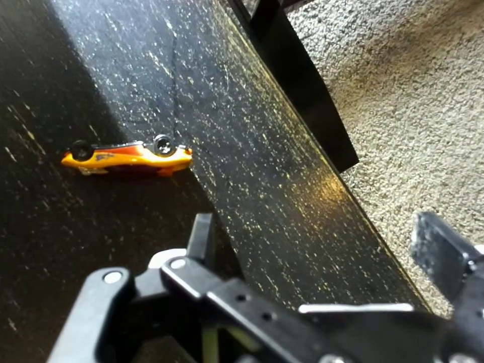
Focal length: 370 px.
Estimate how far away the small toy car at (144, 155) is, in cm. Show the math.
Physical span ~ 7.3 cm
Endpoints: (62, 155), (191, 155)
Span in the image = 191 - 62 = 129 px
Distance = focal length * physical span / span in the image = 370 * 7.3 / 129 = 20.9 cm
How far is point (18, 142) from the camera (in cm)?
22.4
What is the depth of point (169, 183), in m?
0.242
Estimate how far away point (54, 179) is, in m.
0.227
